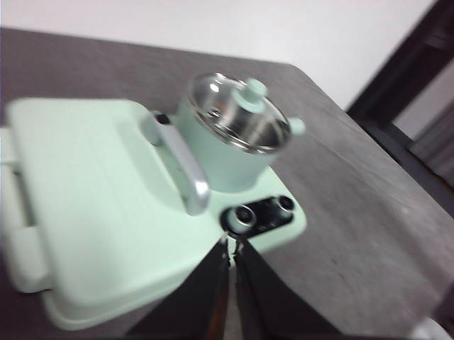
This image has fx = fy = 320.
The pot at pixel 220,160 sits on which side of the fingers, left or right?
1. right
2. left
2
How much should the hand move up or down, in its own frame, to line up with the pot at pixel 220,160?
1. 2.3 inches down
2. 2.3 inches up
1
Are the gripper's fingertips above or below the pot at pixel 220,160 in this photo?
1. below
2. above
1
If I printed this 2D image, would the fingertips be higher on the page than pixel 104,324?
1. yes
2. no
1
